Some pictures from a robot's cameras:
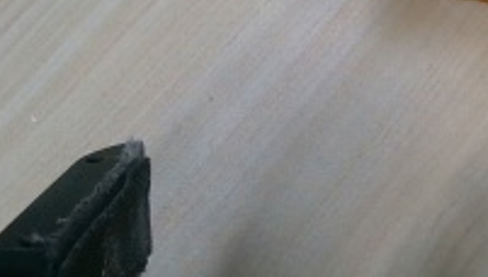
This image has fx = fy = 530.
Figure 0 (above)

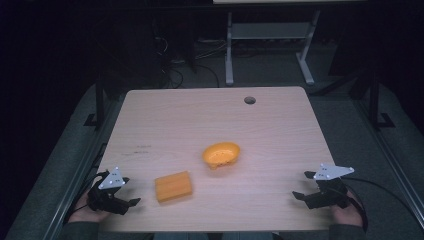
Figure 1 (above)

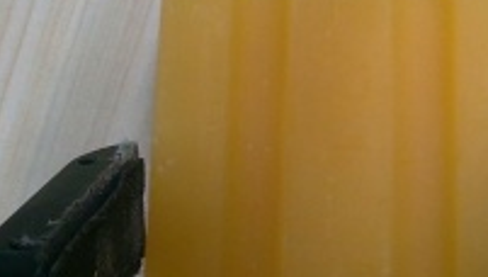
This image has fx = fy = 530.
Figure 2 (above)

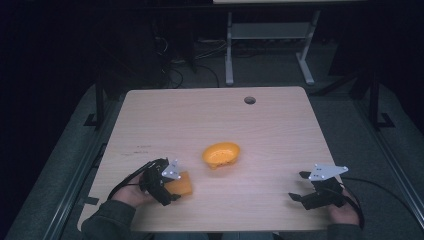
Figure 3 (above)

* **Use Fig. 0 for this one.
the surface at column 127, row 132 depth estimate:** 14.4 cm.
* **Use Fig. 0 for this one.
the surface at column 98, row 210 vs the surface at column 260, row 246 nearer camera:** The surface at column 98, row 210.
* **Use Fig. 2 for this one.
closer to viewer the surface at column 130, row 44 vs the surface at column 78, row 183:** The surface at column 78, row 183.
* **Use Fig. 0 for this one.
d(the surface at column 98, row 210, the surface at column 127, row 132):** 6.9 cm.
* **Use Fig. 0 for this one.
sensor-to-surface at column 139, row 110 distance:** 14.6 cm.
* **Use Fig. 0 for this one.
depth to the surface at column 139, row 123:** 14.5 cm.
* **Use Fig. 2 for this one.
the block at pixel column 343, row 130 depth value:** 8.0 cm.
